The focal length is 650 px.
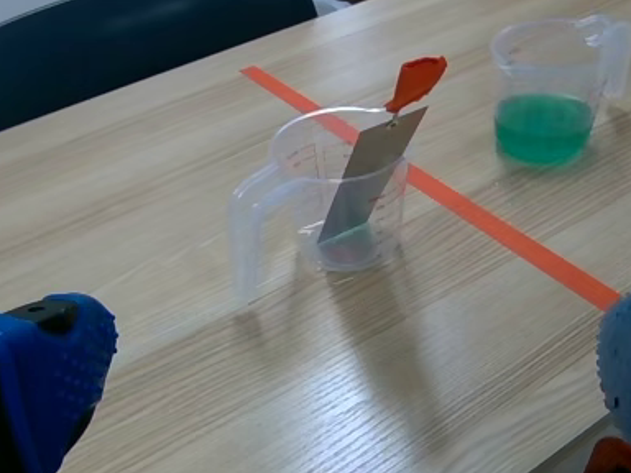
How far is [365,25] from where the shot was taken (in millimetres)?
792

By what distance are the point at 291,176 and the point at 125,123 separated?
29.8cm

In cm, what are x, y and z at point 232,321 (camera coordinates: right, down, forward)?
(-5.5, 5.6, 42.3)

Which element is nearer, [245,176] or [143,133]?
[245,176]

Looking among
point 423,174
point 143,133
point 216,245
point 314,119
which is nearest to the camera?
point 314,119

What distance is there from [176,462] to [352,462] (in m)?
0.096

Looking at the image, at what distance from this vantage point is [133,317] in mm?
435

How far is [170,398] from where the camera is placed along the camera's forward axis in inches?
14.86

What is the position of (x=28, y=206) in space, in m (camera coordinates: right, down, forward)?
(-0.248, -0.026, 0.559)

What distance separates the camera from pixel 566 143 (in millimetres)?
514

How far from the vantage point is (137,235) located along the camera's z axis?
1.668 ft

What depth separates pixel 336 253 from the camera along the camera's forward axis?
43.7cm

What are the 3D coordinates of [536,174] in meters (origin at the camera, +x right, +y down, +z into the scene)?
(0.174, -0.048, 0.517)

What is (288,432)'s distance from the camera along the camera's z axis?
0.350 metres

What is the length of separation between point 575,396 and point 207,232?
0.943 feet

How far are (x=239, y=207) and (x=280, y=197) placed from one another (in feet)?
0.086

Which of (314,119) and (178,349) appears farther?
(314,119)

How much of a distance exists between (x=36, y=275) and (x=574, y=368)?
0.379m

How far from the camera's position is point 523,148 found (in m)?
0.522

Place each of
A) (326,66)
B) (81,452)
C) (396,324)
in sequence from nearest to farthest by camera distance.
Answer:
(81,452)
(396,324)
(326,66)

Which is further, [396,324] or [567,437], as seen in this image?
[396,324]

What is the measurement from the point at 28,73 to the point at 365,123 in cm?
44.2

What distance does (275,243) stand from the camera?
48.0 cm
